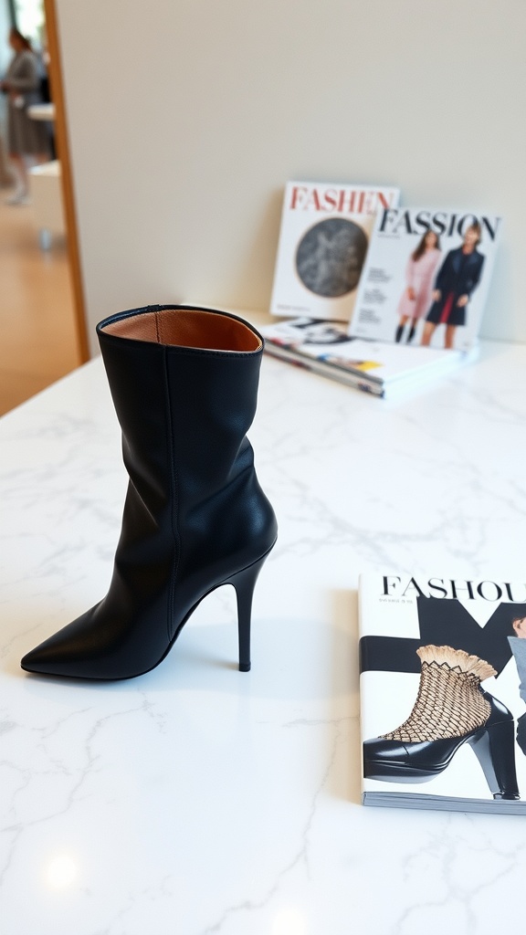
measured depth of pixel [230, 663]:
1095 millimeters
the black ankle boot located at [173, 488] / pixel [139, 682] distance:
175 millimeters
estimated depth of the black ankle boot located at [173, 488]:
1022 millimeters
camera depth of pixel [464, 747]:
996 millimeters
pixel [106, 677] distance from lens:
1061 millimeters
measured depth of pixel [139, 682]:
1073 millimeters
